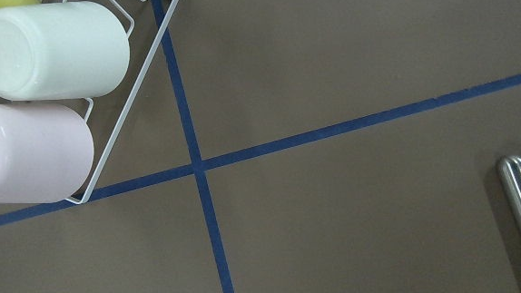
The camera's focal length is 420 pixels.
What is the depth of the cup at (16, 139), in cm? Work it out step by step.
True span ≈ 6.3 cm
Edge pixels: (16, 104), (16, 201)
Apparent span = 201 − 104 = 97 px
Distance = focal length × true span / apparent span = 420 × 6.3 / 97 = 27.3 cm
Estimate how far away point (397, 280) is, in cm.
38.3
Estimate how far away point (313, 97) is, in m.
0.407
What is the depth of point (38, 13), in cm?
26.8
